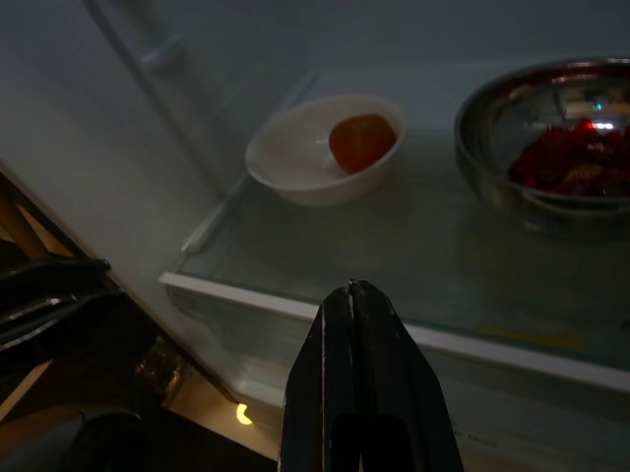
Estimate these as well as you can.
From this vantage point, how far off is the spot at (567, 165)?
268 millimeters

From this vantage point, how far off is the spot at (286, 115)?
430 millimeters

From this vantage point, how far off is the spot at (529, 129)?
302 millimeters

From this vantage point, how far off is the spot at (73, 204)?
303 millimeters

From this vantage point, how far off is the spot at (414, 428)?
63 millimeters

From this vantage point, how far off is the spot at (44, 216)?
292 millimeters

